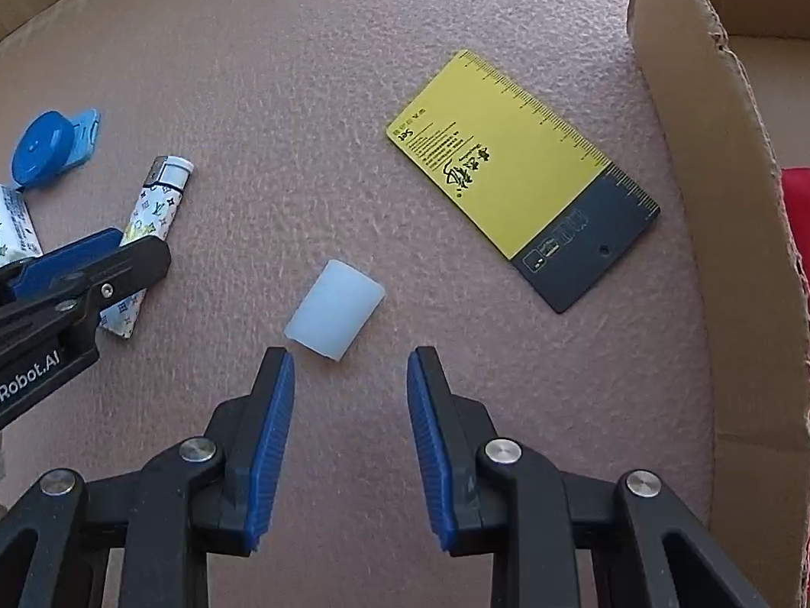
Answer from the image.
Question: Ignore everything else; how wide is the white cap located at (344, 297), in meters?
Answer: Roughly 0.021 meters.

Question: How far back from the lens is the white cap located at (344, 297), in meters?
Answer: It's roughly 0.150 meters from the lens.

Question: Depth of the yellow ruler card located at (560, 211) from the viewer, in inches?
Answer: The depth is 5.5 inches.

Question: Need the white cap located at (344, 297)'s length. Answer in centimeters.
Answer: I'd guess 2.9 centimeters.

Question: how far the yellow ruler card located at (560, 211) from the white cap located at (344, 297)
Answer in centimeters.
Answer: Straight line: 7.5 centimeters.

